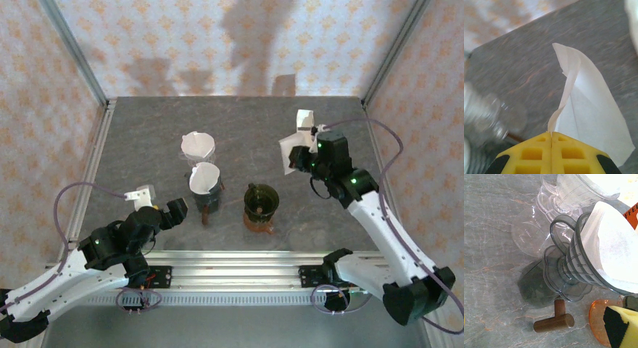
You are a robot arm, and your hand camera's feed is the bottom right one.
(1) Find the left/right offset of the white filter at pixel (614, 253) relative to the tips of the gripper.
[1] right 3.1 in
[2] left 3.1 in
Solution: [1]
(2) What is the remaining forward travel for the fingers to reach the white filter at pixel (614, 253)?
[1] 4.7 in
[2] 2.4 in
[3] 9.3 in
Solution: [2]
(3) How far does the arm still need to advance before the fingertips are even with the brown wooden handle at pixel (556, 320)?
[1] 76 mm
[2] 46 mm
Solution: [1]
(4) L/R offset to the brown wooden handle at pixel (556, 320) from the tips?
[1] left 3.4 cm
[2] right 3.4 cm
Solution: [2]
